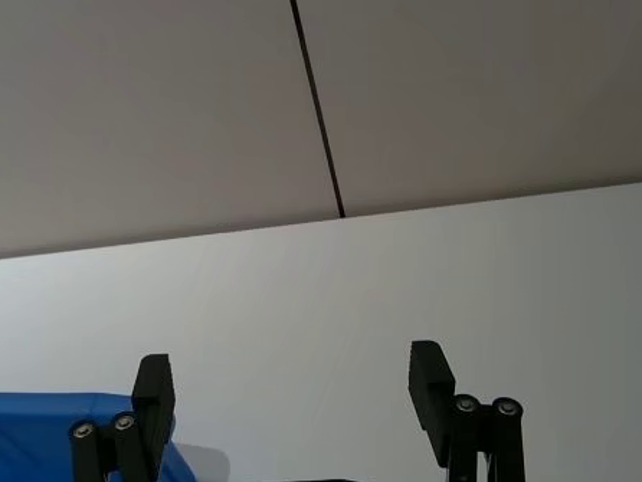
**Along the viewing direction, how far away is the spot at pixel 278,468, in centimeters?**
35.0 cm

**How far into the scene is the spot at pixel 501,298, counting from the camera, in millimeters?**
407 mm

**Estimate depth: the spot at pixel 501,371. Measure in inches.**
14.4 in

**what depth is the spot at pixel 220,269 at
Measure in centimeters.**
48.5 cm

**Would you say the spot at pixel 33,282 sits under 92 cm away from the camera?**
yes

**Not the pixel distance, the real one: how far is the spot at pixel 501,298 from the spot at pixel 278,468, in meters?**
0.190 m

